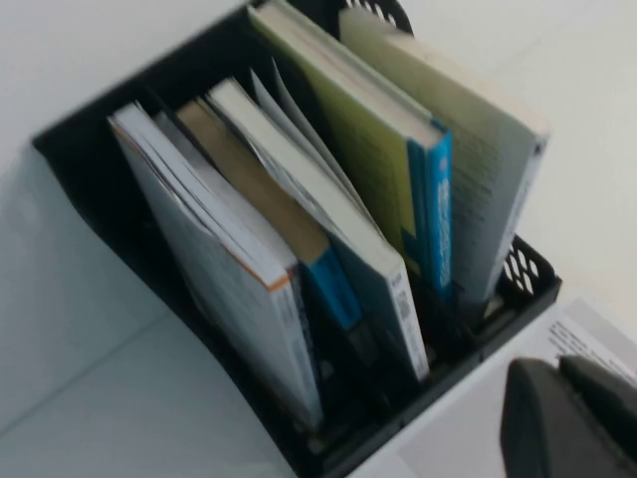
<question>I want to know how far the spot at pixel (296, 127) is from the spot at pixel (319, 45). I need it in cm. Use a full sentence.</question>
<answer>From the spot at pixel (296, 127) to the spot at pixel (319, 45) it is 6.8 cm.</answer>
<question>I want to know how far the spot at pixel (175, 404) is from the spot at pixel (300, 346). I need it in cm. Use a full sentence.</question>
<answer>From the spot at pixel (175, 404) to the spot at pixel (300, 346) it is 27.4 cm.</answer>
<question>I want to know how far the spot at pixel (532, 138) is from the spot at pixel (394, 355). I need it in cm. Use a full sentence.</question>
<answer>From the spot at pixel (532, 138) to the spot at pixel (394, 355) it is 19.0 cm.</answer>
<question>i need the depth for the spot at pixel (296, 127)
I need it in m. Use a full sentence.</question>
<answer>The spot at pixel (296, 127) has a depth from the camera of 0.375 m.</answer>
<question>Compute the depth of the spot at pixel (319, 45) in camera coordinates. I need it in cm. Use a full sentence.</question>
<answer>The distance between the lens and the spot at pixel (319, 45) is 40.2 cm.</answer>
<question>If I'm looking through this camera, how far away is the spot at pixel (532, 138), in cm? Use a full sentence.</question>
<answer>From the lens, the spot at pixel (532, 138) is about 35.4 cm away.</answer>
